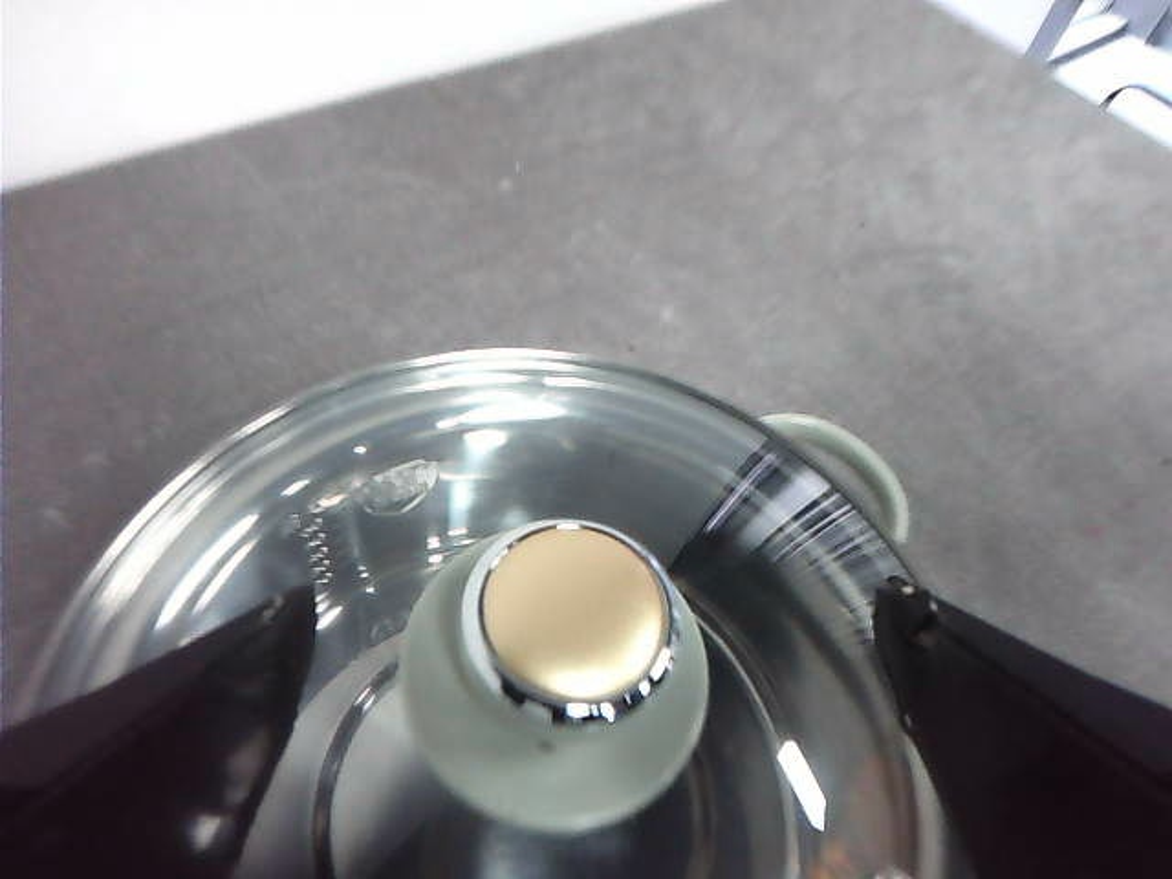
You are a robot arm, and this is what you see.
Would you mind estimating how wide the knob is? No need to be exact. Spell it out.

sixty-eight millimetres

